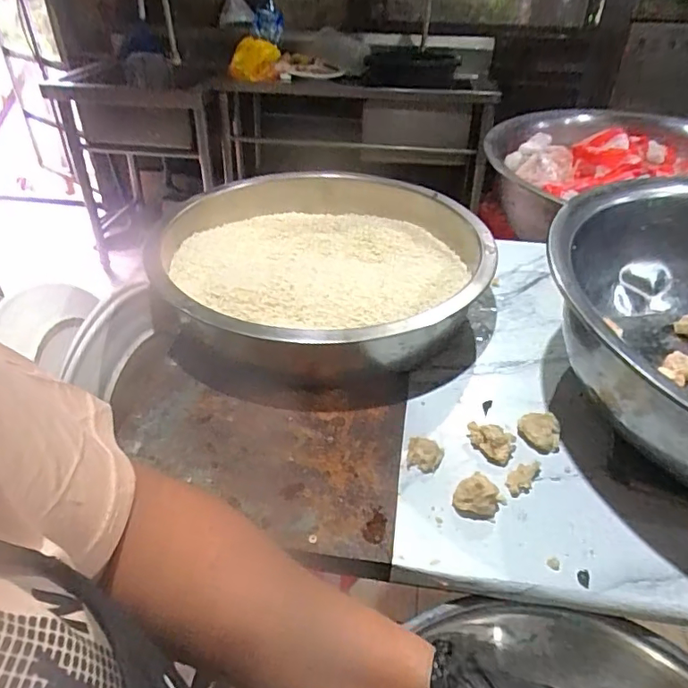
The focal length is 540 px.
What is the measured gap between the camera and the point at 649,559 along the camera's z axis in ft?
1.279

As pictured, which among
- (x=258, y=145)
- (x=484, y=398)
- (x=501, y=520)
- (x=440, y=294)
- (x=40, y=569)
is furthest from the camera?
(x=258, y=145)

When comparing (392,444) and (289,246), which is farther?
(289,246)

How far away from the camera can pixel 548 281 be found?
689 mm

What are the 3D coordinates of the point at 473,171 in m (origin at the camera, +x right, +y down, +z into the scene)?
(0.508, -0.681, 2.107)

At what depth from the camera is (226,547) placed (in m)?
0.299

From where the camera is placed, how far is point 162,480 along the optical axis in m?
0.326

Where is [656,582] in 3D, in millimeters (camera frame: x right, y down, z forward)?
(216, 164, 376)

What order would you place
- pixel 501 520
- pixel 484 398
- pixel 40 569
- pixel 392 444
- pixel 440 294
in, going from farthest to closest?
pixel 440 294 > pixel 484 398 > pixel 392 444 > pixel 501 520 > pixel 40 569

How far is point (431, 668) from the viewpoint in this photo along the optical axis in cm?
25.4

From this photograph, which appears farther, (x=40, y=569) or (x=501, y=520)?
(x=501, y=520)

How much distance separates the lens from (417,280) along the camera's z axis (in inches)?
23.13

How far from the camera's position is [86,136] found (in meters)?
2.162

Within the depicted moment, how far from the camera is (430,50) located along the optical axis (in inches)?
94.81

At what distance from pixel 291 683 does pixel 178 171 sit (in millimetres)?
2490

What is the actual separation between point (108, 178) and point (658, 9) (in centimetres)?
229.6

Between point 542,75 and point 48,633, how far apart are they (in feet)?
8.994

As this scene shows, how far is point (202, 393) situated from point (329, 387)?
0.122m

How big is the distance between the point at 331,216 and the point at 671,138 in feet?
2.831

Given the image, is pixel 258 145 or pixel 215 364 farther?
pixel 258 145

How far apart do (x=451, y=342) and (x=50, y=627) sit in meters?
0.461

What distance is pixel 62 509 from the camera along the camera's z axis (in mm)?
253

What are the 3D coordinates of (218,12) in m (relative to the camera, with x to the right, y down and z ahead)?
(-0.534, -1.410, 2.254)
